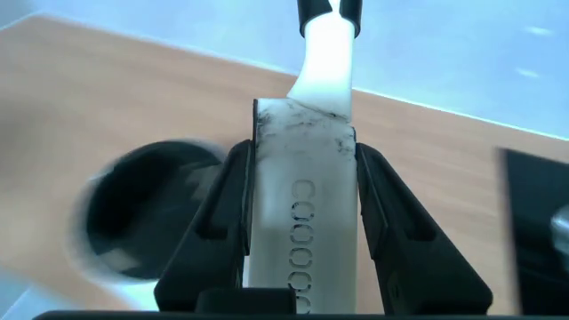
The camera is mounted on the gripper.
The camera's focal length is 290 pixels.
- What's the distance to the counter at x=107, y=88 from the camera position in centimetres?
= 70.6
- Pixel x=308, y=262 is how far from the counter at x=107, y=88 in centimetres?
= 76.8
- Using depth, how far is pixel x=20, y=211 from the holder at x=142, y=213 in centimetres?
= 38.8
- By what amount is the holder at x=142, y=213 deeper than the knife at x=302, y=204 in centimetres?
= 13.1
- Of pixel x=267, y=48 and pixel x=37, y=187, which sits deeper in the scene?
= pixel x=267, y=48
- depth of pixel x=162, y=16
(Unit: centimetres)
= 77.8
